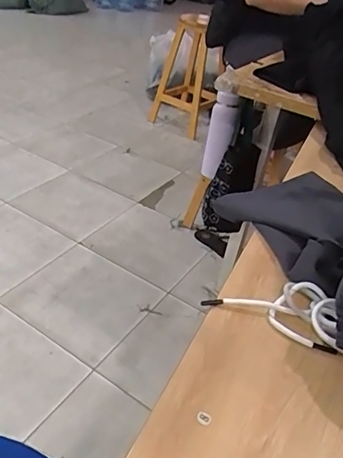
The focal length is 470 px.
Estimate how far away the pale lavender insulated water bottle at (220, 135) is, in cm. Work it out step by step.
Opposite edges: (228, 92), (209, 180)
Actual size ≈ 25.0 cm
Size in pixels = √((228 − 209)² + (180 − 92)²) = 90 px
Distance = focal length × actual size / size in pixels = 470 × 25.0 / 90 = 130.6 cm
